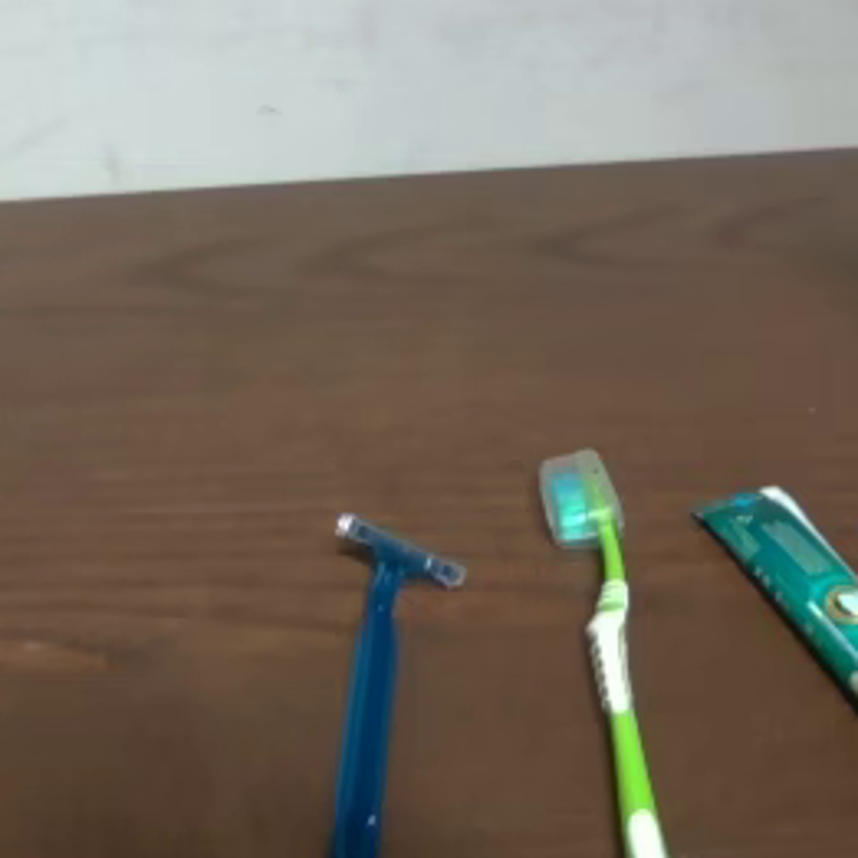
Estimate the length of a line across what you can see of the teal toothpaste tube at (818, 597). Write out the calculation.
Actual size: about 2.5 cm
Endpoints: (790, 622), (853, 569)
Size in pixels = sqrt((853 - 790)^2 + (622 - 569)^2) = 82 px
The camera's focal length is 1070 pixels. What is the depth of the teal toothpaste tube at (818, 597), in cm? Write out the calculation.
Depth = focal length * actual size / size in pixels = 1070 * 2.5 / 82 = 32.6 cm
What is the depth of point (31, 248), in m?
0.558
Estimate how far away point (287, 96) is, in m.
0.586
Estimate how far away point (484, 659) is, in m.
0.320
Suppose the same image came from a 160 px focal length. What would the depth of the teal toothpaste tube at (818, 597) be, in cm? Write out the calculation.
Depth = focal length * actual size / size in pixels = 160 * 2.5 / 82 = 4.9 cm
